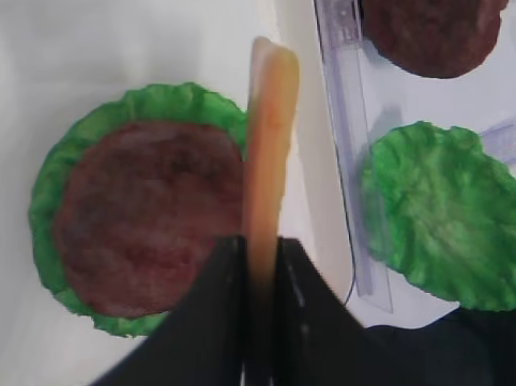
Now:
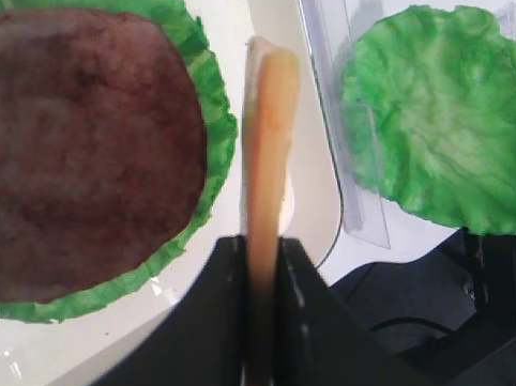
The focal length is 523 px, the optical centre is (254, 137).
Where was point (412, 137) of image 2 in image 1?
[417, 222]
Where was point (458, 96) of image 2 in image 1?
[452, 194]
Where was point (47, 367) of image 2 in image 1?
hidden
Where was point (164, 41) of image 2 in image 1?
[229, 141]
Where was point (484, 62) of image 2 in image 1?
[471, 170]
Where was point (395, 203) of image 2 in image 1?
[402, 275]
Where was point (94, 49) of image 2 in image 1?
[184, 148]
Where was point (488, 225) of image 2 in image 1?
[475, 301]
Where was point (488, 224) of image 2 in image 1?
[475, 300]
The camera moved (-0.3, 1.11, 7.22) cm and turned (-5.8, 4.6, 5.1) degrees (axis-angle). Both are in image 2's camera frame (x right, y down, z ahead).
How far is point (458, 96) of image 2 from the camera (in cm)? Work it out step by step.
Match in image 1: (452, 194)
Lens distortion: small
Without the rotation = (452, 194) rotated by (5.8, -4.6, -5.1) degrees = (406, 125)
Disparity in x = 406 - 458 = -52 px
Pixels from centre = 406 - 254 = 152 px
Depth = (focal length · move right - pixels from centre · move ahead) / disparity = (523 · (-0.3) - 152 · 7.22) / (-52) = (-156.9 - 1097.44) / (-52) = -1254.34 / (-52) = 24.1 cm
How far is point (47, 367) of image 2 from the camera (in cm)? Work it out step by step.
Match in image 1: hidden, so can't triangulate
Estimated depth ≈ 20.6 cm
